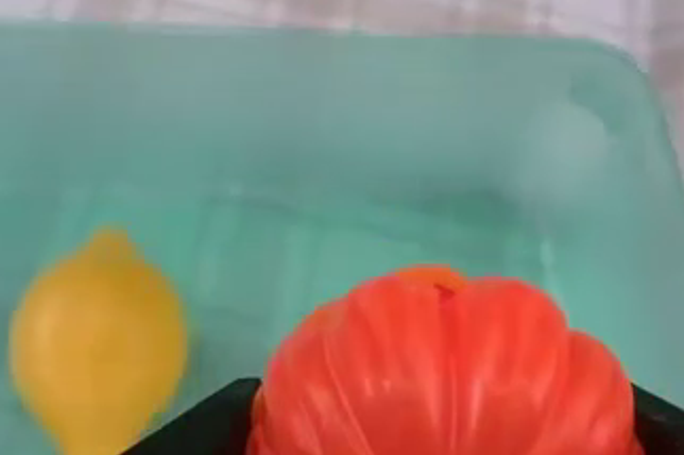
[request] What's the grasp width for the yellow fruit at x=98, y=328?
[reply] Around 4.4cm.
